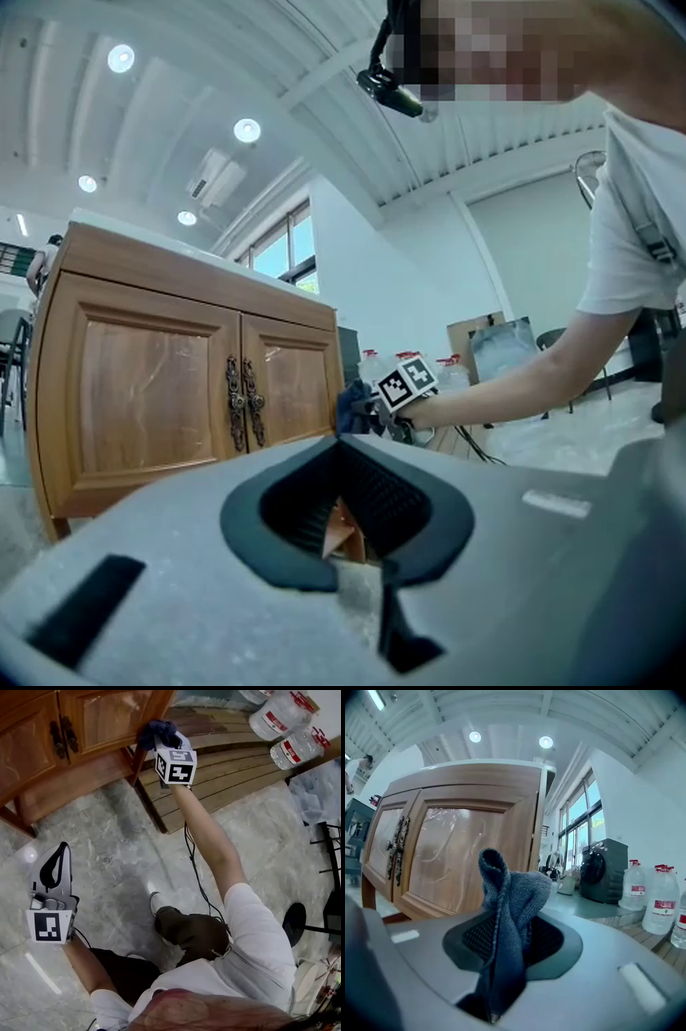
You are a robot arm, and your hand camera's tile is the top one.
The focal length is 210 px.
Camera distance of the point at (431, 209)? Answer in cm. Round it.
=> 240 cm
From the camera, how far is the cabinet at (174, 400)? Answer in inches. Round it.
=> 9 in
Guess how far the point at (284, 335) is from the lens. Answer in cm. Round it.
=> 41 cm
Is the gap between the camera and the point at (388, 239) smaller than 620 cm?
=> Yes
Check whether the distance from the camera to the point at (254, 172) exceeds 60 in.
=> Yes
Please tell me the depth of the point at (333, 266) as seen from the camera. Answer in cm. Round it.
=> 326 cm
